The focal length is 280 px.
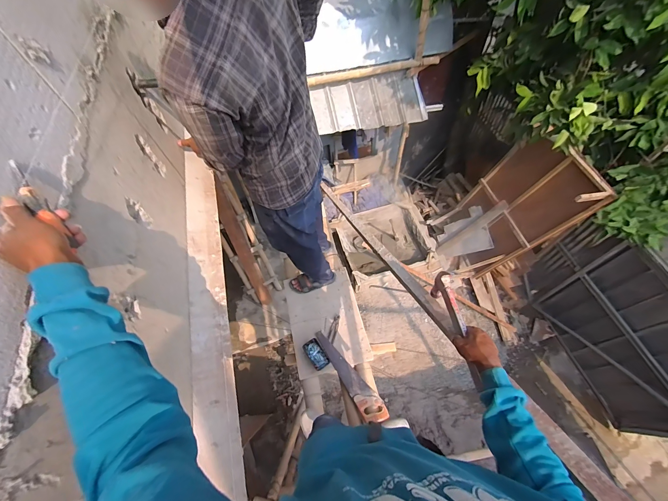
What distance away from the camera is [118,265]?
21.67 inches

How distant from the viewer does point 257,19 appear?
0.578 metres

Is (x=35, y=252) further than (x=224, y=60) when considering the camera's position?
No

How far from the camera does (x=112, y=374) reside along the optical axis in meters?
0.314

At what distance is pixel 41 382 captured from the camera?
35.1cm

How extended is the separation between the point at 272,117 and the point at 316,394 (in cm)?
110.8

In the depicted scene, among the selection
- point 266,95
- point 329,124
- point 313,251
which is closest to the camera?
point 266,95

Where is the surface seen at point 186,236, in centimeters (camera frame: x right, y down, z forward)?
(-45.8, -4.3, 87.3)

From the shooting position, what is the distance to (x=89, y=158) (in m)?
0.562

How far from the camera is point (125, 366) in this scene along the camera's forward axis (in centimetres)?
33.0

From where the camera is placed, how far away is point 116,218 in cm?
58.3

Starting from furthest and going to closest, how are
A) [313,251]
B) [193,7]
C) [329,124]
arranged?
[329,124], [313,251], [193,7]

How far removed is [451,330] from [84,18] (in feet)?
3.786

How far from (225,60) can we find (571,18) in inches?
98.88

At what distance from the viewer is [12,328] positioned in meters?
0.343

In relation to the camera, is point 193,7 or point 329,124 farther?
point 329,124

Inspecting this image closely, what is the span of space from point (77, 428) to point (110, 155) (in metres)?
0.582

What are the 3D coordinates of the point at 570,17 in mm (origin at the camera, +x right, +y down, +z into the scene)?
(1570, -1549, 1872)

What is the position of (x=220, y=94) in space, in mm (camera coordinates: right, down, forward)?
(-233, -320, 580)

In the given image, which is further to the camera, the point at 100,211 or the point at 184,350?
the point at 184,350

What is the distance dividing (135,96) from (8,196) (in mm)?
607

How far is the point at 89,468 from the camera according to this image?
266mm

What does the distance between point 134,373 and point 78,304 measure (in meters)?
0.102
